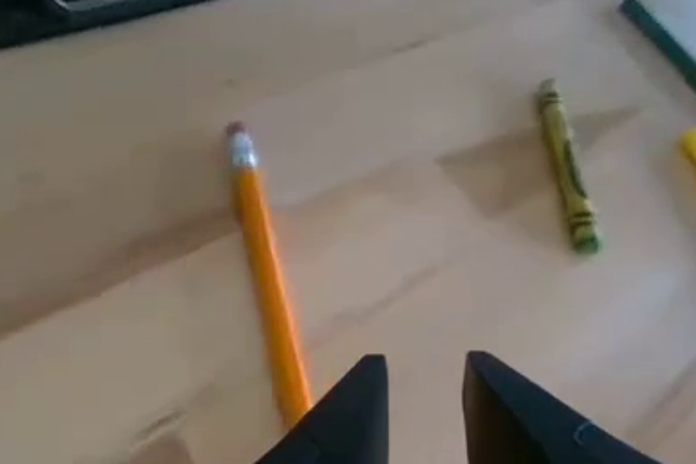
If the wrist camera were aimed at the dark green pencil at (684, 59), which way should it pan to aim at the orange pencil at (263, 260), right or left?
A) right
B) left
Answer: B)
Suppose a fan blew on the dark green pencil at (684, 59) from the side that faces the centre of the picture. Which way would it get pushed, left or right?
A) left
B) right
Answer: B)
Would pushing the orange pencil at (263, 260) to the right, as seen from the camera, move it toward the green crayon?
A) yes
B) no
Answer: A)
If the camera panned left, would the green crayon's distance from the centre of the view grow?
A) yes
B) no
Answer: A)
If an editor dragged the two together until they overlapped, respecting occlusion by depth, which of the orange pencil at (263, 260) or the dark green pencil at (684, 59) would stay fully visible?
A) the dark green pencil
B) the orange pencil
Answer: B)
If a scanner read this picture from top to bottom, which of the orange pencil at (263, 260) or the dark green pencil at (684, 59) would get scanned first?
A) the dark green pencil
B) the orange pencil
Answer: A)
